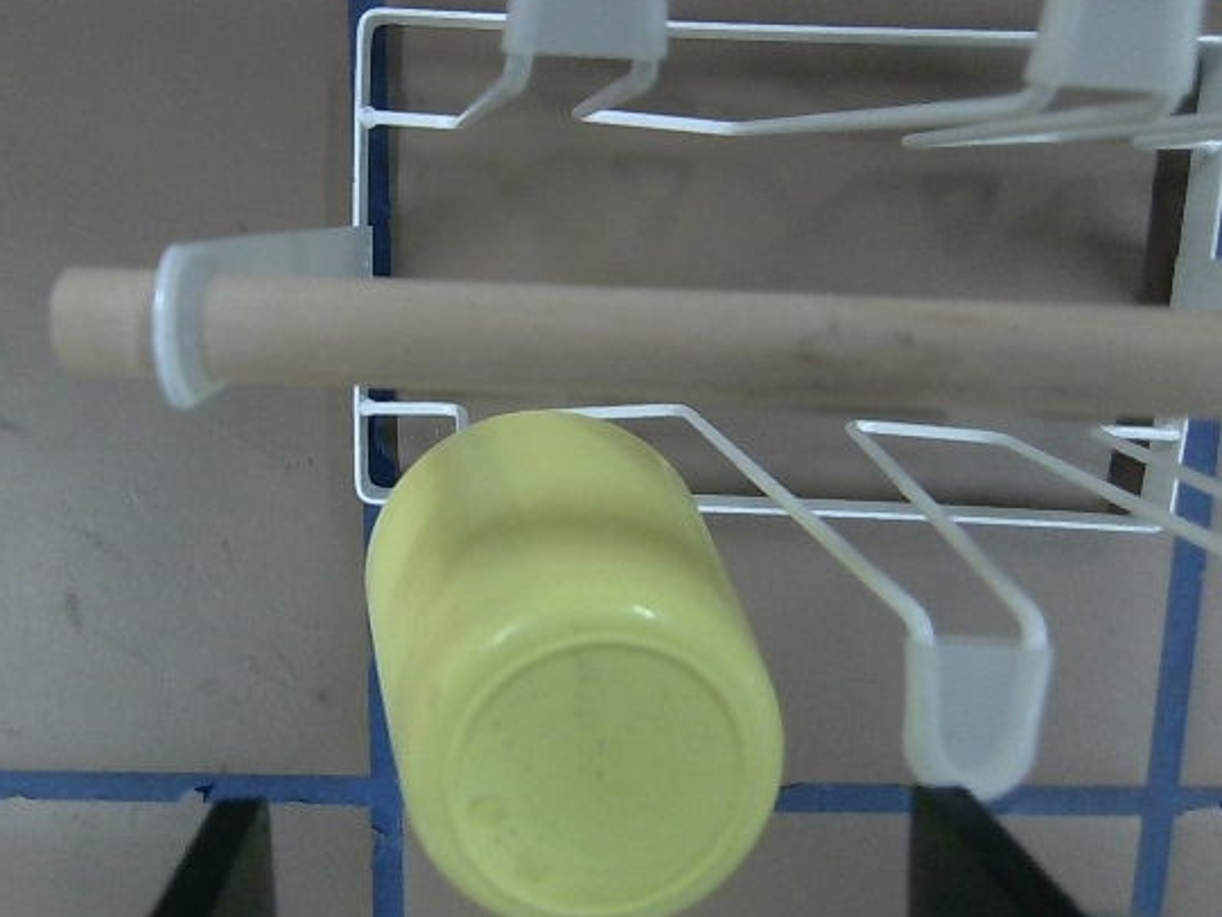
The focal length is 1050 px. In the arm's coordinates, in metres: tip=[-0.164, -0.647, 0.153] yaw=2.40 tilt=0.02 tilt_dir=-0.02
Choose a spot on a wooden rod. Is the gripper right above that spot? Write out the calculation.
Wooden rod: pixel (683, 342)
Going straight down, the gripper lands at: (583, 814)
Gap right in the picture ≈ 0.012 m
Gap up in the picture ≈ 0.072 m
Picture right, in the arm's axes = (cos(yaw), sin(yaw)) = (cos(2.40), sin(2.40)) = (-0.737, 0.675)
Picture up, in the arm's axes = (-sin(yaw), cos(yaw)) = (-0.675, -0.737)
Move = gap right × picture right + gap up × picture up = 0.012 × (-0.737, 0.675) + 0.072 × (-0.675, -0.737) = (-0.057, -0.045) m
Target = tip + move = (-0.164, -0.647) + (-0.057, -0.045) = (-0.221, -0.692) m
Length of the move = √((-0.057)² + (-0.045)²) = 0.073 m
Lined up (within 0.02 m)? 0.073 ≥ 0.02, so no
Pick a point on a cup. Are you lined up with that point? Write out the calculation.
Cup: pixel (570, 676)
Going straight down, the gripper lands at: (583, 814)
Gap right in the picture ≈ -0.001 m
Gap up in the picture ≈ 0.026 m
Picture right, in the arm's axes = (cos(yaw), sin(yaw)) = (cos(2.40), sin(2.40)) = (-0.737, 0.675)
Picture up, in the arm's axes = (-sin(yaw), cos(yaw)) = (-0.675, -0.737)
Move = gap right × picture right + gap up × picture up = -0.001 × (-0.737, 0.675) + 0.026 × (-0.675, -0.737) = (-0.017, -0.020) m
Target = tip + move = (-0.164, -0.647) + (-0.017, -0.020) = (-0.181, -0.667) m
Length of the move = √((-0.017)² + (-0.020)²) = 0.026 m
Lined up (within 0.02 m)? 0.026 ≥ 0.02, so no
